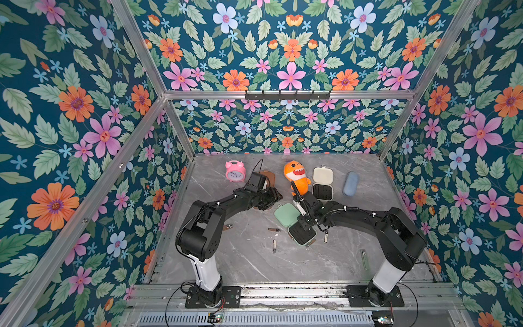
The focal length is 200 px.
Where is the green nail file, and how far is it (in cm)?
(364, 257), 83.7 cm
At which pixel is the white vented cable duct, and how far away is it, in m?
(145, 319), 0.714 m
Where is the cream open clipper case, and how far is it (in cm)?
(322, 176), 111.3 cm
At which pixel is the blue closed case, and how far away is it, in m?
(352, 179), 1.088 m
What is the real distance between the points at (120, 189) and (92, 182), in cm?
11.7
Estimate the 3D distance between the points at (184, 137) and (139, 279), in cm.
71.5
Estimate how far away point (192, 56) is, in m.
0.827
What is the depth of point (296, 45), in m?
0.798
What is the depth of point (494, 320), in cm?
63.7
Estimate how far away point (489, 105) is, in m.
0.638
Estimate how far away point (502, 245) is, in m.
0.612
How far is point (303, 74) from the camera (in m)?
0.889
